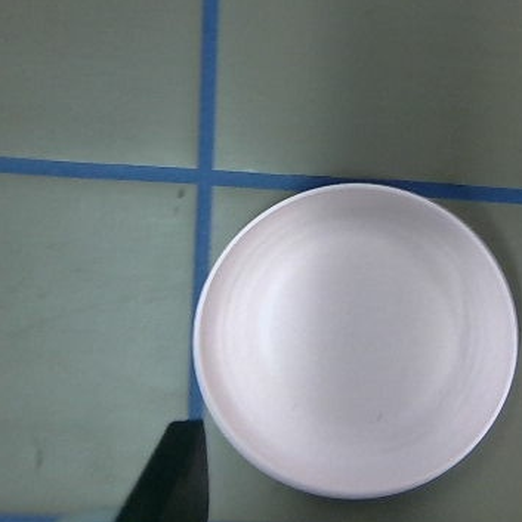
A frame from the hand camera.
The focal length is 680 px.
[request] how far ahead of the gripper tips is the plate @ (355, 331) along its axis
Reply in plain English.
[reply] 28.1 cm more.
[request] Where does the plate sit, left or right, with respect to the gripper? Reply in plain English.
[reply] Left, that's it.
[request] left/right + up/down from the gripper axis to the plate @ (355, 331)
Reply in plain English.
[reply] You'd move 1.4 cm left and 6.7 cm down.
